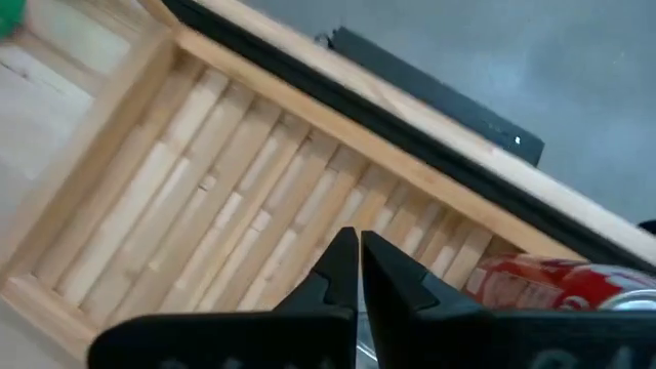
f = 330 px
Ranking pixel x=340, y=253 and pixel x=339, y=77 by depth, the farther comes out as pixel x=339, y=77.
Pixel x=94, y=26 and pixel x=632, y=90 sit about 144 centimeters from each other.
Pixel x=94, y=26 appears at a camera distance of 29 centimeters.
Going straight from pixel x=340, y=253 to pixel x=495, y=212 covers 19 centimeters.
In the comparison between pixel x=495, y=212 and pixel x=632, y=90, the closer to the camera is pixel x=495, y=212.
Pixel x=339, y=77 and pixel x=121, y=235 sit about 21 centimeters from each other.
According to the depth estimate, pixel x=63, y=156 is 26 centimeters from the camera.
